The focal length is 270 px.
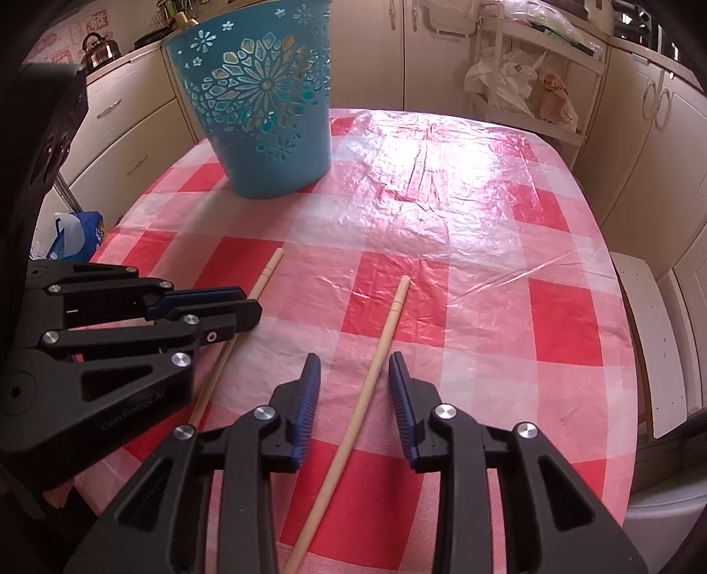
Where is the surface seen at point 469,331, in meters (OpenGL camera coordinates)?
(0.061, -0.019, -0.136)

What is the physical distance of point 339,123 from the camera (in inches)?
11.36

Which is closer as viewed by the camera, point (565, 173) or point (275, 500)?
point (275, 500)

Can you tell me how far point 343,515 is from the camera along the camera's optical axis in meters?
0.09

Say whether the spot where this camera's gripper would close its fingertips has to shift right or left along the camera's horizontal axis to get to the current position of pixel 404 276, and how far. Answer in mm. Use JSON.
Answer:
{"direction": "right", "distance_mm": 28}

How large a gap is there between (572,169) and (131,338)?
1.11 meters

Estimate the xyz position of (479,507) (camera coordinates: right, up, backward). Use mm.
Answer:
(28, -48, -43)

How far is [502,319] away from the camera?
0.451ft

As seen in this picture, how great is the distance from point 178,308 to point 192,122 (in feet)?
5.10

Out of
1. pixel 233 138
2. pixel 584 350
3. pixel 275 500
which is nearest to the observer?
pixel 275 500

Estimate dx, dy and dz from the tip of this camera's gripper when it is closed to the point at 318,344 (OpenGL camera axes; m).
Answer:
(-0.020, 0.011, -0.009)

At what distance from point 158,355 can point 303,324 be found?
8.3 centimetres

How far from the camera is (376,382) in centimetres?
12.5

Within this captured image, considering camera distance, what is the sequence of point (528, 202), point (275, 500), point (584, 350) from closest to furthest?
point (275, 500)
point (584, 350)
point (528, 202)

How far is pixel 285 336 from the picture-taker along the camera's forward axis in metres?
0.14

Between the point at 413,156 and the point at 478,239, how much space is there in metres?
0.12

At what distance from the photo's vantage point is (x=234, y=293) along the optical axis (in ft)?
0.46

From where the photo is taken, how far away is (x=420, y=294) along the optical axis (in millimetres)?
151

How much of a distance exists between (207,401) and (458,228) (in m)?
0.19

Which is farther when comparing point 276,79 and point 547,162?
point 547,162

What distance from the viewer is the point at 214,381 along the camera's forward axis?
0.13 meters

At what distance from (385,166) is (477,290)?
0.472 feet

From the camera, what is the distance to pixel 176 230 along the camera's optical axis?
0.20 m

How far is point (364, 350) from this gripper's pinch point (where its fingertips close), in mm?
11

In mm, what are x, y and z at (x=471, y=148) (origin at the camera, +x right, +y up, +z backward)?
(124, 157, -239)

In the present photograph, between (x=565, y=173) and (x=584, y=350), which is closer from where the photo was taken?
(x=584, y=350)

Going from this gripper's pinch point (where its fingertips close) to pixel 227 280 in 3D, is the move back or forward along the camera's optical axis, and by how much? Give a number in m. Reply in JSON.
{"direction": "forward", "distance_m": 0.038}
